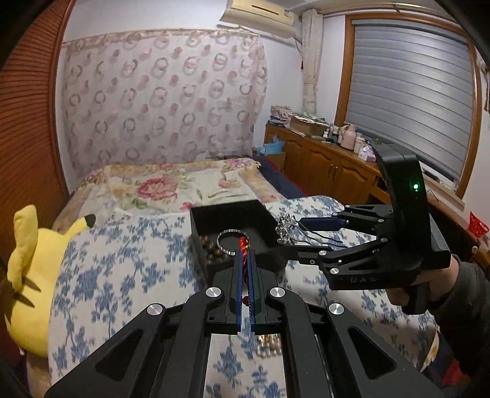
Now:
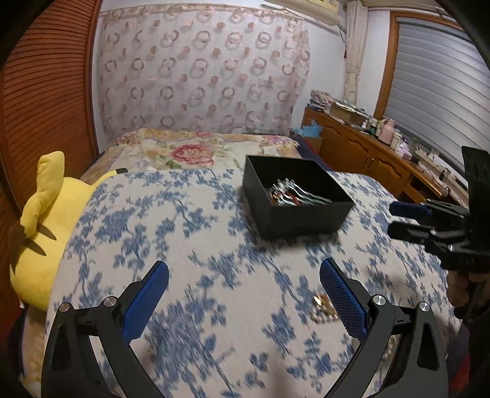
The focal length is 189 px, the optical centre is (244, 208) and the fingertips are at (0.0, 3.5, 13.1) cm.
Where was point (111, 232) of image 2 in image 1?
[85, 290]
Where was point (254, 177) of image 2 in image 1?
[195, 231]
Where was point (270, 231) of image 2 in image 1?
[213, 281]
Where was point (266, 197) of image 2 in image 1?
[202, 255]
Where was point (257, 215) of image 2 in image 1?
[202, 265]
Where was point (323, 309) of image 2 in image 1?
[267, 345]
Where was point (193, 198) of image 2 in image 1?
[148, 252]
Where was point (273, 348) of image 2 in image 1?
[224, 380]
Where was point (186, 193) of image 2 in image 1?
[142, 248]
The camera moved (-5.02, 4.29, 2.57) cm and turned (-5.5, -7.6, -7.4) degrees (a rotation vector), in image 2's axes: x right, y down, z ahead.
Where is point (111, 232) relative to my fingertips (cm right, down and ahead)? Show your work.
In image 1: (85, 290)
Lens distortion: too large to triangulate
Estimated depth ≈ 20.2 cm
Right of the camera ≈ -17.5 cm
Down from the camera ≈ 3.2 cm
From the fingertips = (right, down, depth) − fingertips = (-17.5, 3.2, 20.2) − (0.0, 3.5, 13.1) = (-17.5, -0.3, 7.1) cm
Between the fingers? no
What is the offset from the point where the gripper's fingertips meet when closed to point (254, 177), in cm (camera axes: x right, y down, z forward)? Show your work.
In image 1: (195, 231)
Lens distortion: small
Corrected for the turn = (195, 231) rotated by (5.5, 7.6, 7.4) degrees = (220, 208)
Shift in x = 220 − 254 = -34 px
Pixels from centre = 220 − 244 = -24 px
Depth = (focal length × move right − pixels from centre × move ahead) ÷ shift = (189 × (-5.02) − (-24) × 2.57) ÷ (-34) = (-948.78 − (-61.68)) ÷ (-34) = -887.1 ÷ (-34) = 26.1 cm
Right of the camera = (x − centre x) × depth ÷ focal length = (254 − 244) × 26.1 ÷ 189 = 1.4 cm
Down from the camera = (y − centre y) × depth ÷ focal length = (177 − 208) × 26.1 ÷ 189 = -4.3 cm
From the fingertips = (right, down, depth) − fingertips = (1.4, -4.3, 26.1) − (0.0, 3.5, 13.1) = (1.4, -7.8, 13.0) cm
Between the fingers? no
